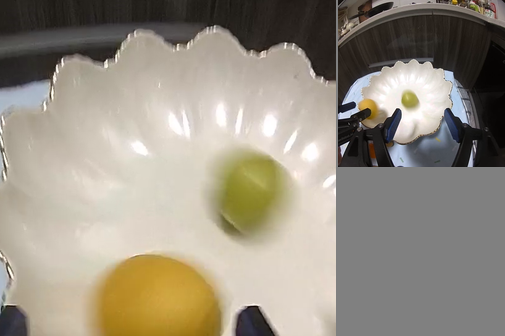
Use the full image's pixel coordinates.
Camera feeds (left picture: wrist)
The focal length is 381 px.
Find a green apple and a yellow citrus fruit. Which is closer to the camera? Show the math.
Green apple: pixel (250, 187), depth ≈ 21.3 cm
Yellow citrus fruit: pixel (158, 311), depth ≈ 15.7 cm
Depths: 15.7 < 21.3
Closer: yellow citrus fruit
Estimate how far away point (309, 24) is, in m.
0.508
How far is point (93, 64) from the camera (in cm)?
24.6
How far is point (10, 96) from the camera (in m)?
0.321
